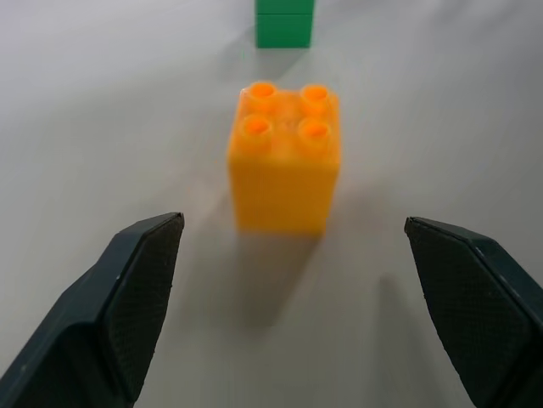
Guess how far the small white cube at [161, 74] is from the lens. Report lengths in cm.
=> No small white cube visible.
So how far away from us is the green cube at [284, 24] in this picture, in cm?
=> 18.8 centimeters.
